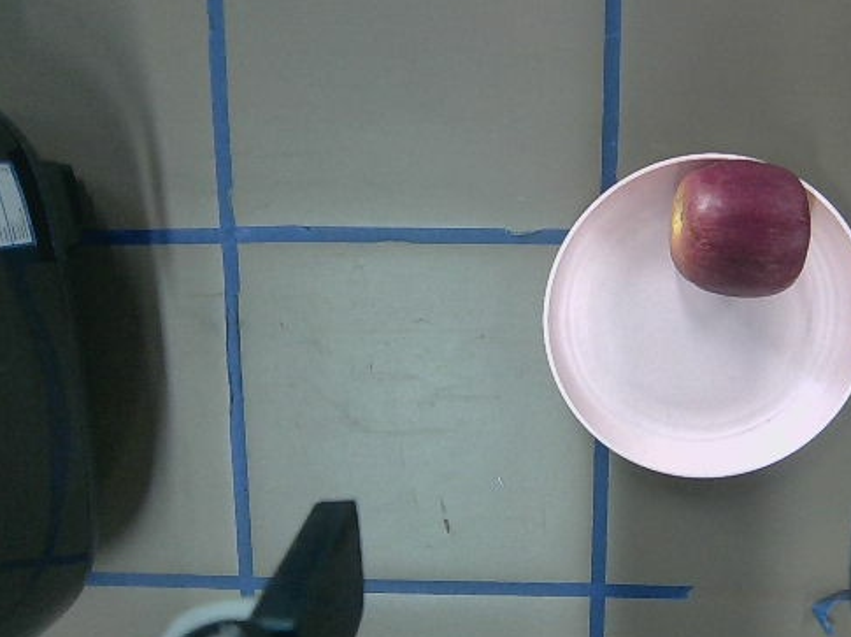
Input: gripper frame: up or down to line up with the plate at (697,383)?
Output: down
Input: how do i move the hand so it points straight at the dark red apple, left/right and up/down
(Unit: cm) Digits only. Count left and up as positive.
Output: -8.4, 3.9
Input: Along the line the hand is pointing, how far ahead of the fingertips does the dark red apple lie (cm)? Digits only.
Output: 28.8
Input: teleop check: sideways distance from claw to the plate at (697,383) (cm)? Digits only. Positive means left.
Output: -7.7
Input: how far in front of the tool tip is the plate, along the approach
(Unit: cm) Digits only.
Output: 35.8
